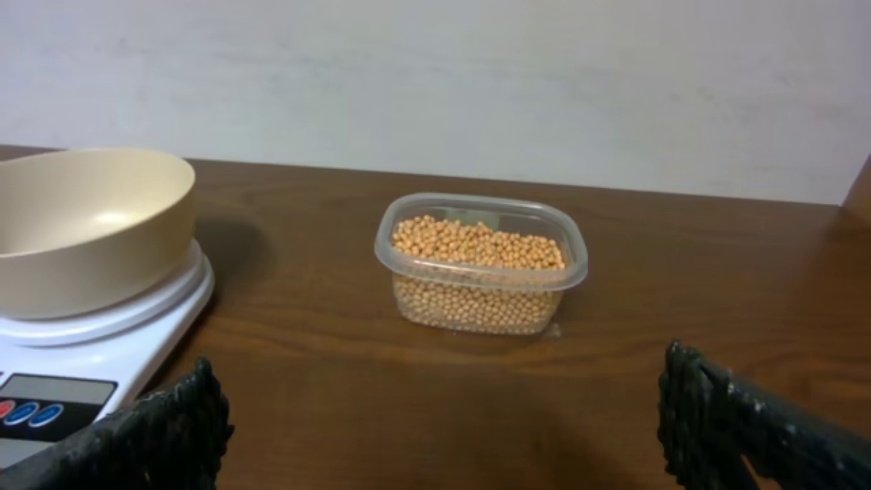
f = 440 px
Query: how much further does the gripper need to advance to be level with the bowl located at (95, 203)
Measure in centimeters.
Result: That'd be 27.6 cm.
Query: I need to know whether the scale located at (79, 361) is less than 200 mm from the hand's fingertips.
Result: no
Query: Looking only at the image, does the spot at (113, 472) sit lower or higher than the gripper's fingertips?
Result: In the image, the spot at (113, 472) appears lower than the gripper's fingertips.
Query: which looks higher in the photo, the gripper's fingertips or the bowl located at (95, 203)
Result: The bowl located at (95, 203) is higher in the photo.
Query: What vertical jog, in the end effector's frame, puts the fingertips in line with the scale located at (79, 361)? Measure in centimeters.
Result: The gripper should go 11.5 cm down.
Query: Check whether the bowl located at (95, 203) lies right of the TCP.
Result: no
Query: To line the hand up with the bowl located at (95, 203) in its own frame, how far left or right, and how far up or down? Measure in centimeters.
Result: The gripper should go 28.6 cm left and 5.2 cm down.
